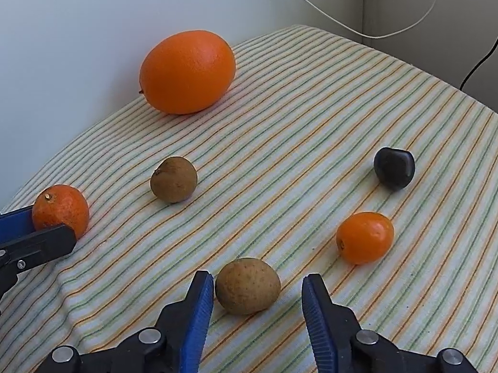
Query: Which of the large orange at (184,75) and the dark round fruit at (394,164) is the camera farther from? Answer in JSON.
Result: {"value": "large orange"}
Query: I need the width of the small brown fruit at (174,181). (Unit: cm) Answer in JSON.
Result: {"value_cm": 2.4}
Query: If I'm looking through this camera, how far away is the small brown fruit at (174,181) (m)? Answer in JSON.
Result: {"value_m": 0.158}
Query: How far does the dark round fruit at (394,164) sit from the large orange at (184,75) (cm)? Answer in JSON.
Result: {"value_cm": 14.8}
